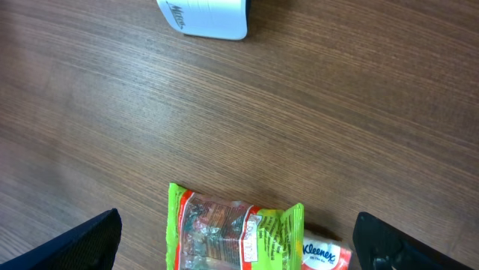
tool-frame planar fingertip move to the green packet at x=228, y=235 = Left: 0.01 m, down: 0.10 m.
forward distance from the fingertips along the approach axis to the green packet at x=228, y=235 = 0.09 m.
